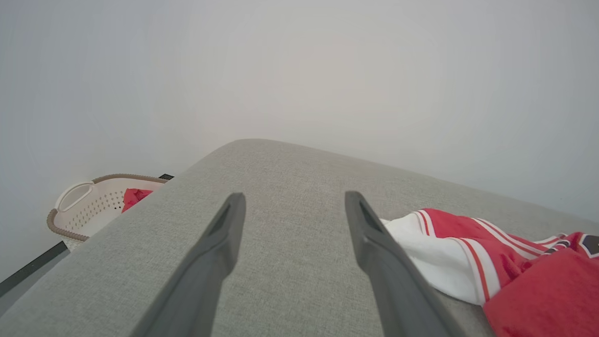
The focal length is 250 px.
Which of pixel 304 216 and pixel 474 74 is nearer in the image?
pixel 304 216

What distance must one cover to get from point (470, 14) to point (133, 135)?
2.981ft

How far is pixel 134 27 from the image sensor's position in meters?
0.629

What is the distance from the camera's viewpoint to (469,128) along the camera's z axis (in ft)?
1.896

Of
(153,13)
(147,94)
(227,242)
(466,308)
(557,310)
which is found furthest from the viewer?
(147,94)

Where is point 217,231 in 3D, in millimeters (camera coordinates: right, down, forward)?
(-26, 20, 82)

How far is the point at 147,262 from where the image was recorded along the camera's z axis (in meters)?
0.254

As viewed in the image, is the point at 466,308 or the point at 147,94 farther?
the point at 147,94

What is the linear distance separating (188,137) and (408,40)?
0.666 metres

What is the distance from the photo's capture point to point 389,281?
69 mm

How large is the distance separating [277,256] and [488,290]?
195 millimetres

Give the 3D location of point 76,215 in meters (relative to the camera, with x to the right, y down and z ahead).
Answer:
(-0.540, 0.115, 0.596)

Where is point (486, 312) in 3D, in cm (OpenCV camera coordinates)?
(16.4, 12.6, 21.9)

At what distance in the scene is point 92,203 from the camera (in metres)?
0.646

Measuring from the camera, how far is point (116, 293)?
0.225 metres

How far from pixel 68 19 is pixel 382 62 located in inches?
26.67

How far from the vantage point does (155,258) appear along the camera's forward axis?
257 mm

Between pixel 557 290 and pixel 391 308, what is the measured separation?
0.754 ft

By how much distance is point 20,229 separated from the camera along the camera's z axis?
0.491m

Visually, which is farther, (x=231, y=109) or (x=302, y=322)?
(x=231, y=109)

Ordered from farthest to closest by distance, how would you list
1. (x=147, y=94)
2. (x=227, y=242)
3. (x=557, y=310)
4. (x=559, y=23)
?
(x=147, y=94) → (x=559, y=23) → (x=557, y=310) → (x=227, y=242)

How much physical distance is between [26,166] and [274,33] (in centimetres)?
58.8

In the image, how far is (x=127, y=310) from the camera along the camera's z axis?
21.5cm
